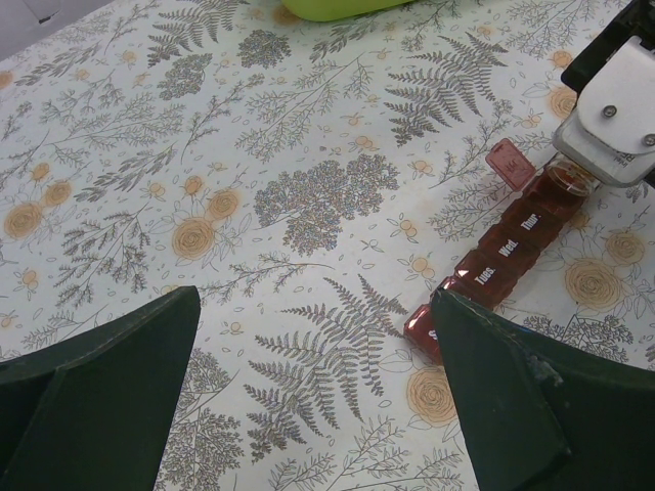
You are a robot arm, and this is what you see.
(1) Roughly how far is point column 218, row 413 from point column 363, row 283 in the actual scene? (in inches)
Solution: 6
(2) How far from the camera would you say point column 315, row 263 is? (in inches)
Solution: 13
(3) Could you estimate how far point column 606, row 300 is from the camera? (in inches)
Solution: 12
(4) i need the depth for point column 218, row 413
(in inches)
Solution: 12
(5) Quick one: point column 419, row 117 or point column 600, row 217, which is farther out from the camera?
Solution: point column 419, row 117
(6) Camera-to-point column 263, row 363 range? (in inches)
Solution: 12
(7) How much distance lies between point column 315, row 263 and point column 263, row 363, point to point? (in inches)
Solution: 4
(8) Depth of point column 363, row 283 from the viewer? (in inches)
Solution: 13
